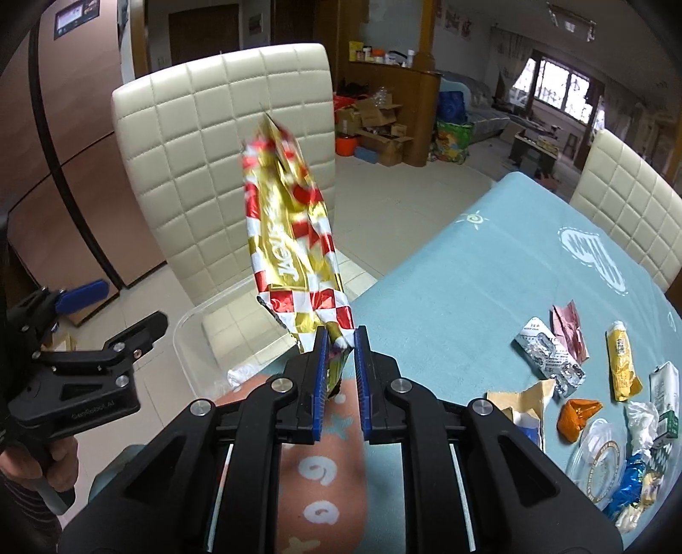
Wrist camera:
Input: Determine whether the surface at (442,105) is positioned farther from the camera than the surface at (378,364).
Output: Yes.
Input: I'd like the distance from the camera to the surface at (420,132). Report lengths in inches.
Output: 72.7 inches.
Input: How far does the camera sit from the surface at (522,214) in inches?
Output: 12.2 inches.
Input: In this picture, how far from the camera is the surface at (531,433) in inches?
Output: 4.2 inches.
